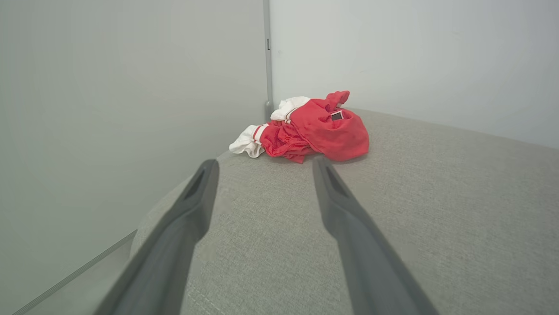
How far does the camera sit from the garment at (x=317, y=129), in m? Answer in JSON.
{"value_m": 0.331}

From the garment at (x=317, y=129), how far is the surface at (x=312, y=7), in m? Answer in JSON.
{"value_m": 0.557}

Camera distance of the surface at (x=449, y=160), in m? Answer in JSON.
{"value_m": 0.346}

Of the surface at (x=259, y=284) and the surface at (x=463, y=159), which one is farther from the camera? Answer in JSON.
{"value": "surface at (x=463, y=159)"}

